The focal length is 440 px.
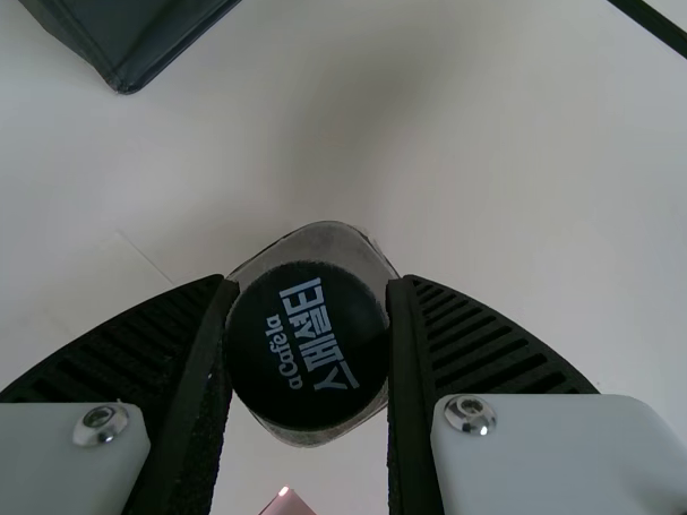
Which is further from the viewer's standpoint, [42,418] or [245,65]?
[245,65]

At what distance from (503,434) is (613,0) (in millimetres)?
356

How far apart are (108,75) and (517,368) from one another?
0.290 meters

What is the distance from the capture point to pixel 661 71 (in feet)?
0.968

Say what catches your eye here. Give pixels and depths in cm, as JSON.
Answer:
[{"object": "black cap", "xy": [308, 378], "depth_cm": 10.5}]

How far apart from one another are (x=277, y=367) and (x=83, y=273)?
8.41 inches

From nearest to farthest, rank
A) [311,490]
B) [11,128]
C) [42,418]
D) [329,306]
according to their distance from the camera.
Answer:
[42,418]
[329,306]
[311,490]
[11,128]

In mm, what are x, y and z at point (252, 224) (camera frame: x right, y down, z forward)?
(-56, -20, 271)

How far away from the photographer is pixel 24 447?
64 mm

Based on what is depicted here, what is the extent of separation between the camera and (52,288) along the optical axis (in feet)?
0.859

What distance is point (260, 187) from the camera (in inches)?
10.83

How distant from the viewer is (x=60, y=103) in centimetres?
27.9

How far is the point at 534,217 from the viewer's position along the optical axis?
278mm

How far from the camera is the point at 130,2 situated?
24.1cm

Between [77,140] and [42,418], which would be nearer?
[42,418]

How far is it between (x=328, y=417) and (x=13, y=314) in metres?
0.245

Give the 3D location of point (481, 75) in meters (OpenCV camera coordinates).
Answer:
(0.092, -0.122, 0.291)

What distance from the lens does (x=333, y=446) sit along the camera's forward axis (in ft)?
0.831
